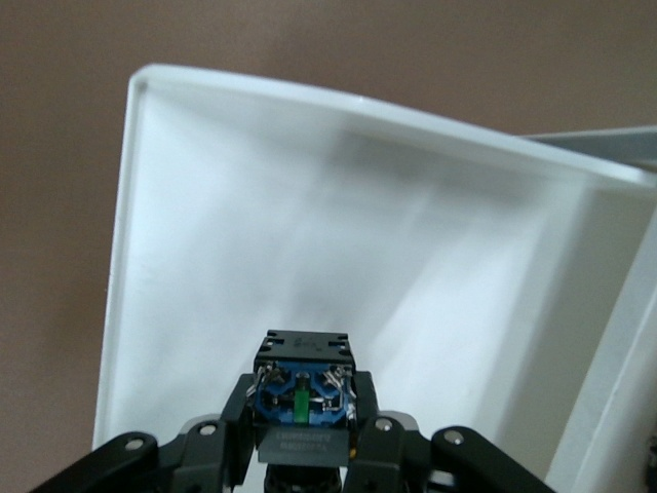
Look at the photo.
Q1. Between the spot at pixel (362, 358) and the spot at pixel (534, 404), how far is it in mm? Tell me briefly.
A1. Around 101 mm, point to point.

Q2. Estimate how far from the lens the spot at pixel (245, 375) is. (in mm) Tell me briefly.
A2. Around 157 mm.

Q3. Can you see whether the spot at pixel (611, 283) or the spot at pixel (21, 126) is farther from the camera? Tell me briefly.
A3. It's the spot at pixel (21, 126).

